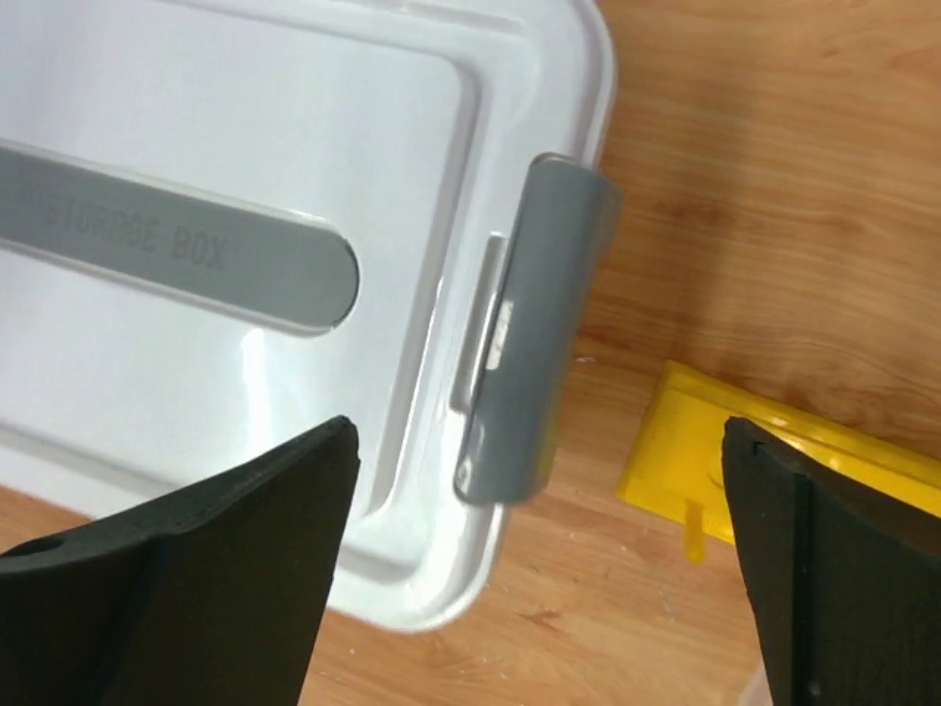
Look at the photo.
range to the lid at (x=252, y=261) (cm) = 20.3
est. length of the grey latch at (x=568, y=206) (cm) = 10.3
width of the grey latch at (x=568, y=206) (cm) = 2.5
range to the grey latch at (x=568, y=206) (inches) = 7.1
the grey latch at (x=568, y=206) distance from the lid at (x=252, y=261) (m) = 0.104
